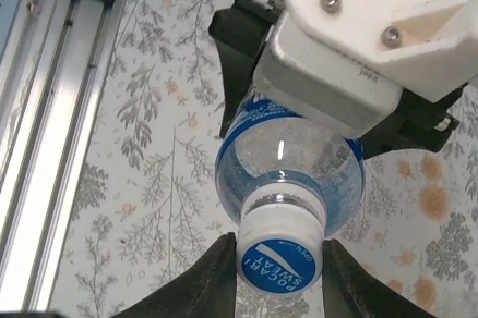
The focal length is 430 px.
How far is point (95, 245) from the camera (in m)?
0.38
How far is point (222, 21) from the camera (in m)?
0.17
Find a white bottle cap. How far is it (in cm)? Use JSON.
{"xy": [282, 232], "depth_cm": 13.2}
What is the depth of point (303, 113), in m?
0.14
